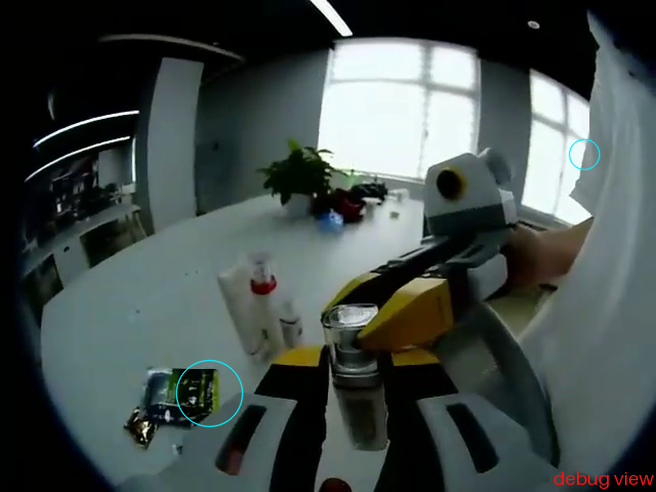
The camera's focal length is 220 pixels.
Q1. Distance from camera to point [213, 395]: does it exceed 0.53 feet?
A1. Yep.

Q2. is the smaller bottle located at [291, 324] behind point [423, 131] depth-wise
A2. Nope.

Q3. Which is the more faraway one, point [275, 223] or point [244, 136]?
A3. point [244, 136]

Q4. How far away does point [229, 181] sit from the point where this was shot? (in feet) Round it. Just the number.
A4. 9

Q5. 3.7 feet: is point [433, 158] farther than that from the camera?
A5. Yep.

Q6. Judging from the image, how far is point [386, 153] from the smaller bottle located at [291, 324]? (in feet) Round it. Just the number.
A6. 7

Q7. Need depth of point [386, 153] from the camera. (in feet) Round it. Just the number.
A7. 7

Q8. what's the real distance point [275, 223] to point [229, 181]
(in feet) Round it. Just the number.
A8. 8

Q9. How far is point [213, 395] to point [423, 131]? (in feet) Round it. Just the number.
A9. 8

